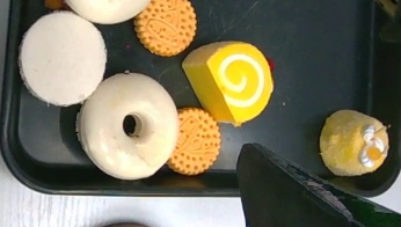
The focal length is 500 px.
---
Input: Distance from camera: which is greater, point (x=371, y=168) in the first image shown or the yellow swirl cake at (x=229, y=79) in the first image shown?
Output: point (x=371, y=168) in the first image shown
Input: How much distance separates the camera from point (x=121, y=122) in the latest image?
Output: 12.5 in
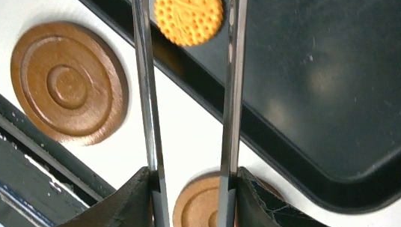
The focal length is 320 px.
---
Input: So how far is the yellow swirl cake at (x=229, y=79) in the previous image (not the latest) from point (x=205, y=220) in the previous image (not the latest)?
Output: 4.4 in
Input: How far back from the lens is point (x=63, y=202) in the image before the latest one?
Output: 12.9 in
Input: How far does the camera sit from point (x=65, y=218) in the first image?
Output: 13.0 in
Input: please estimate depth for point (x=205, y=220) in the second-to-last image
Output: 15.4 in
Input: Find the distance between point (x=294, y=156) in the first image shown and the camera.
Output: 17.1 in
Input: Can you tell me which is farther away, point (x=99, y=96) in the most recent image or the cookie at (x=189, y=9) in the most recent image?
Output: point (x=99, y=96) in the most recent image
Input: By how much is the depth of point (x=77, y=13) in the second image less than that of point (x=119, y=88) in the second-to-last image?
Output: 2.2 in
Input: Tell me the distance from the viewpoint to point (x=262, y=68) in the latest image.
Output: 9.4 in
